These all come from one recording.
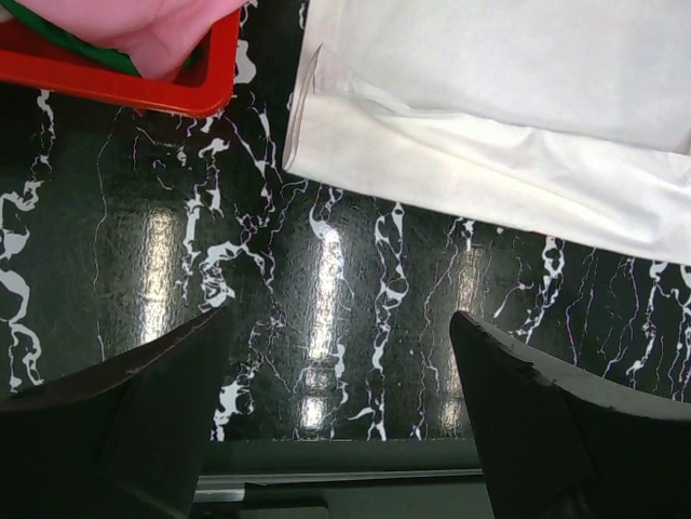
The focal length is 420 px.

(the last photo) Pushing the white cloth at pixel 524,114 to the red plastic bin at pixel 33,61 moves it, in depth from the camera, closer
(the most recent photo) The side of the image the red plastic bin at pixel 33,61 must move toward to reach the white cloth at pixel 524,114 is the right.
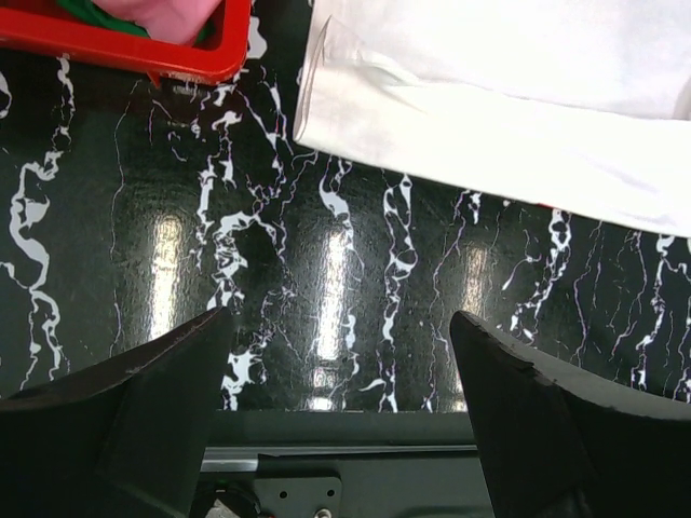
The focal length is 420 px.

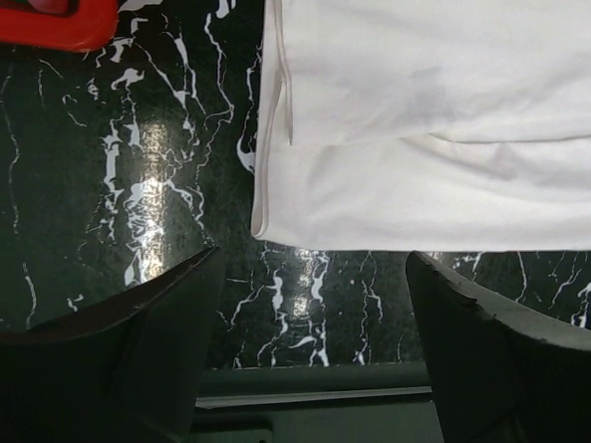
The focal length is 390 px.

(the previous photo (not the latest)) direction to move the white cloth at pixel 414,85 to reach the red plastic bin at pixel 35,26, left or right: left
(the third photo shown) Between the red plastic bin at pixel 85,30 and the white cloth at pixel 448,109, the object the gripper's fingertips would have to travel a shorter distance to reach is the red plastic bin.
